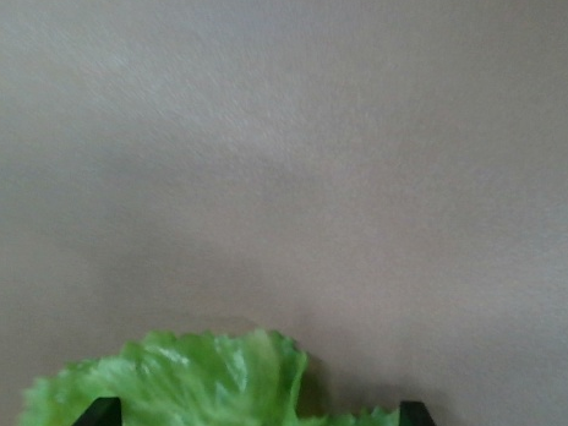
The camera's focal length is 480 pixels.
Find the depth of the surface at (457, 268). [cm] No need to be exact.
approximately 15 centimetres
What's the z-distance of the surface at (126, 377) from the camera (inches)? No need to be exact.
approximately 6 inches
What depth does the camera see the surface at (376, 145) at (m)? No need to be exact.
approximately 0.16 metres
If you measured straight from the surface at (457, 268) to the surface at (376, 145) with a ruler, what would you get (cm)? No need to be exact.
approximately 5 centimetres
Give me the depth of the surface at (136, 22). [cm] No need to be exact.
approximately 17 centimetres
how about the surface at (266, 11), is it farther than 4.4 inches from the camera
yep
